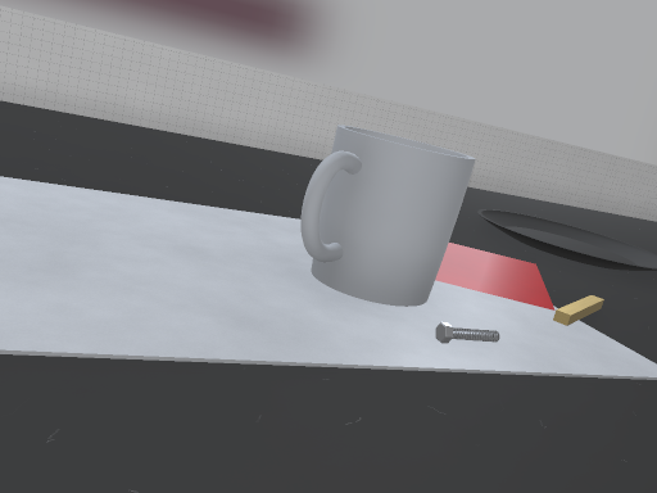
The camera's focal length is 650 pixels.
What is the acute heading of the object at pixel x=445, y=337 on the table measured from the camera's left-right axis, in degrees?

22

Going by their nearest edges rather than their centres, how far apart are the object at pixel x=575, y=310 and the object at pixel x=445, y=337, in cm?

9.3

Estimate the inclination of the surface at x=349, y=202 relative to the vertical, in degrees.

3

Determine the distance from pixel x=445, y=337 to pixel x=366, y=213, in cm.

8.0

